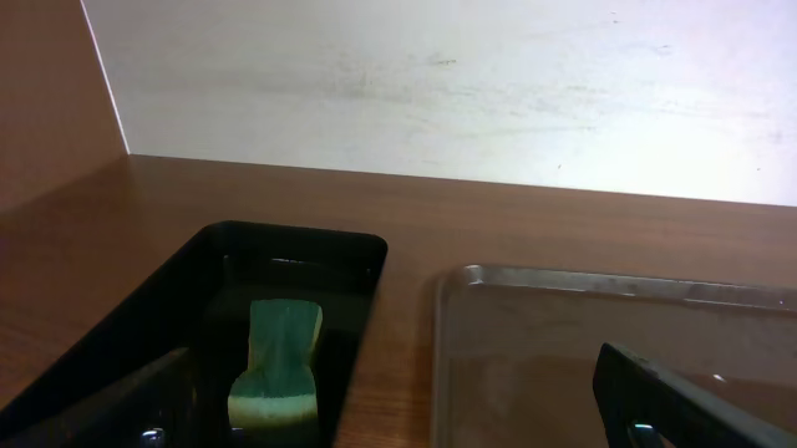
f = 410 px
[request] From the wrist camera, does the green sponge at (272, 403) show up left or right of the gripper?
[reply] left
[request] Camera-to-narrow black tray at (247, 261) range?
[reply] approximately 41.2 cm
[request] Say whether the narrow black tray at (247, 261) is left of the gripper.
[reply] yep
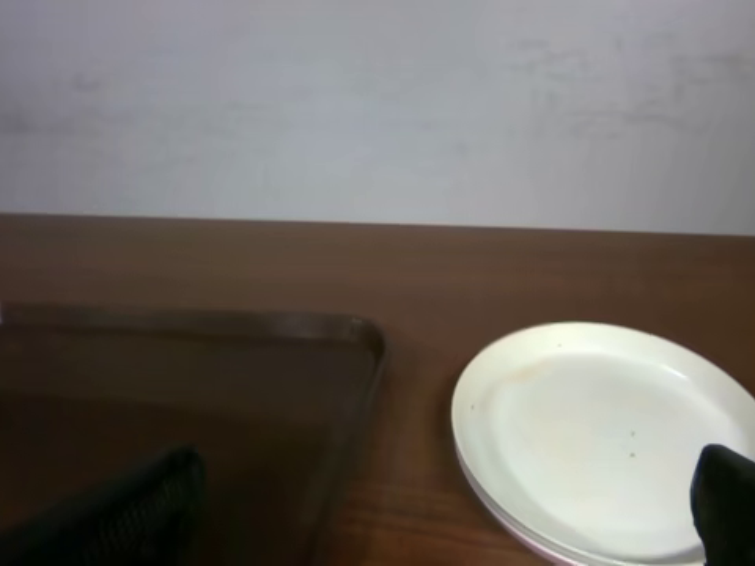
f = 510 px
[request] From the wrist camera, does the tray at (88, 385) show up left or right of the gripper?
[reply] left
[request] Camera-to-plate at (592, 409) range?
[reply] approximately 34.0 cm
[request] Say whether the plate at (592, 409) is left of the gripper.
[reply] nope
